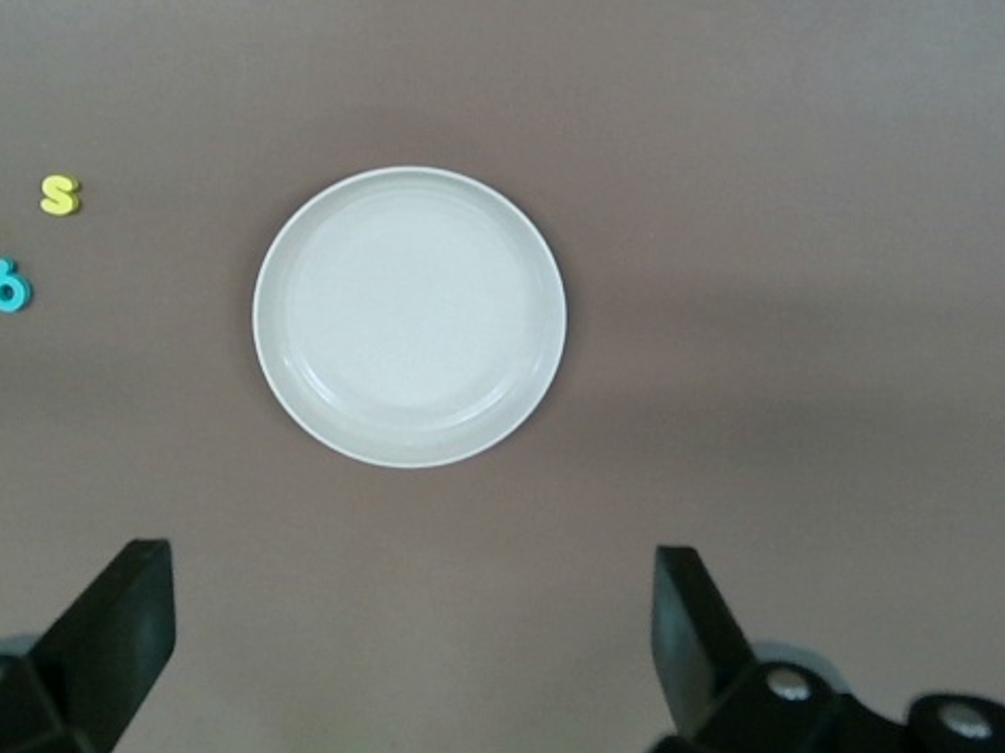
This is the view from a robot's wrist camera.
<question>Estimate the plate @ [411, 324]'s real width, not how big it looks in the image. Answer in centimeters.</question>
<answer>20.0</answer>
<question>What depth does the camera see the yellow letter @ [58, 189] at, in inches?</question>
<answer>20.3</answer>
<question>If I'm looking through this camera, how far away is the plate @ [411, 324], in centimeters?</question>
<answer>54.2</answer>
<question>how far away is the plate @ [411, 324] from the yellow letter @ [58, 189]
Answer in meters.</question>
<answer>0.240</answer>
